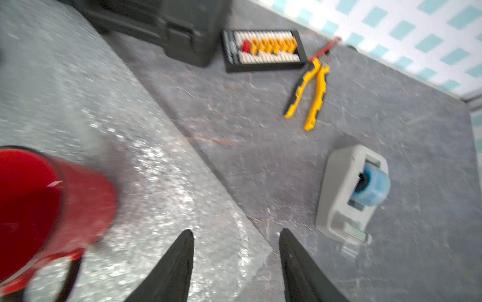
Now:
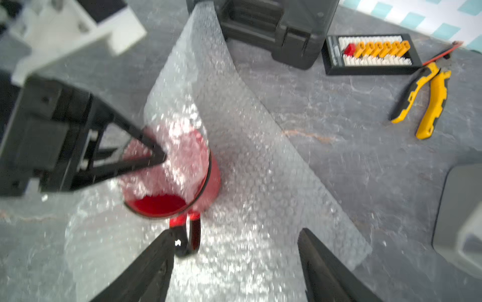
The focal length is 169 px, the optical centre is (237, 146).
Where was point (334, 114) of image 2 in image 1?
[234, 114]
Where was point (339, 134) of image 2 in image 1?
[239, 135]
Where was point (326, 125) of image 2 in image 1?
[226, 127]
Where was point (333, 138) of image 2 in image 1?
[233, 139]
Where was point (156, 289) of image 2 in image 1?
on the gripper
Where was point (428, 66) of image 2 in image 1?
[313, 61]
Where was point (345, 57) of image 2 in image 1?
[241, 53]
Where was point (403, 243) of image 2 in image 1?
[293, 229]
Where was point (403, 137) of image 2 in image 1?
[294, 130]
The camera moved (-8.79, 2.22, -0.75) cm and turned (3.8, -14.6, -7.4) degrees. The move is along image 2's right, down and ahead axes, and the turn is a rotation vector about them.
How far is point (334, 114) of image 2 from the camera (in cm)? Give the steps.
In image 1: (234, 114)
Lens distortion: small
With the camera's turn undone = (234, 114) rotated by (-3.8, 14.6, 7.4) degrees = (281, 127)
Parallax in x = 281 - 334 = -53 px
Pixels from centre = 281 - 237 = 44 px
Depth = (focal length * move right - pixels from centre * move ahead) / parallax = (169 * (-8.79) - 44 * (-0.75)) / (-53) = (-1485.51 - (-33)) / (-53) = -1452.51 / (-53) = 27.4 cm
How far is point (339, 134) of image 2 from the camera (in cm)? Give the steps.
In image 1: (239, 135)
Lens distortion: small
With the camera's turn undone = (239, 135) rotated by (-3.8, 14.6, 7.4) degrees = (284, 149)
Parallax in x = 284 - 339 = -55 px
Pixels from centre = 284 - 237 = 47 px
Depth = (focal length * move right - pixels from centre * move ahead) / parallax = (169 * (-8.79) - 47 * (-0.75)) / (-55) = (-1485.51 - (-35.25)) / (-55) = -1450.26 / (-55) = 26.4 cm
